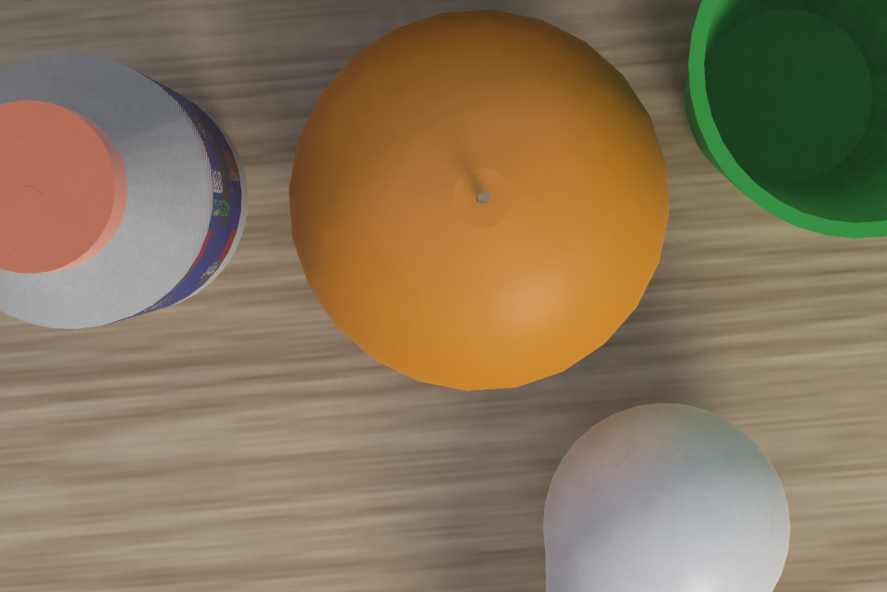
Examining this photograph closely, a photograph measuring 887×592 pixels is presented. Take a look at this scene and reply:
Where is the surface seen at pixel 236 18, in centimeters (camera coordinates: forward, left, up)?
(43.6, 4.8, 6.5)

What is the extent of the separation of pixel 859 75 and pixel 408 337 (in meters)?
0.132

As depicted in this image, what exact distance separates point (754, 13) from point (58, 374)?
0.182 m

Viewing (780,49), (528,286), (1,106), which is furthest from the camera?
(780,49)

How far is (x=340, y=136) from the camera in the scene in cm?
37.5

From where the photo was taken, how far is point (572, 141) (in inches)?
14.46

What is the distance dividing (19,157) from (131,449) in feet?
0.427

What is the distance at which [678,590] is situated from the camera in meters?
0.388

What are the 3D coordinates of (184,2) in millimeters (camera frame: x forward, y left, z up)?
(436, 60, 68)

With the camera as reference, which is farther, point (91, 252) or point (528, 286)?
point (528, 286)

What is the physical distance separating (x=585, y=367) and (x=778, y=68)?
0.082 metres

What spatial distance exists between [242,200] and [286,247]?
18 mm

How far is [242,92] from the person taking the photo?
1.433 ft

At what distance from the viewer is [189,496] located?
17.32 inches

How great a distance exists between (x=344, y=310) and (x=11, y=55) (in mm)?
113

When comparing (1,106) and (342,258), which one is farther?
(342,258)

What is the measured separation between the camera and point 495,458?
440 mm

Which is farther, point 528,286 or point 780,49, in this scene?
point 780,49

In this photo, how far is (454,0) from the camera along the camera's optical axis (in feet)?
1.431

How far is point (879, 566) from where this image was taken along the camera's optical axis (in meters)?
0.441

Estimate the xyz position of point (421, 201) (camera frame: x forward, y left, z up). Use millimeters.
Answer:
(365, 4, 18)

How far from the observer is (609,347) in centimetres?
43.9

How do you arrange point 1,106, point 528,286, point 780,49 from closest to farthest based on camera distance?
point 1,106 < point 528,286 < point 780,49
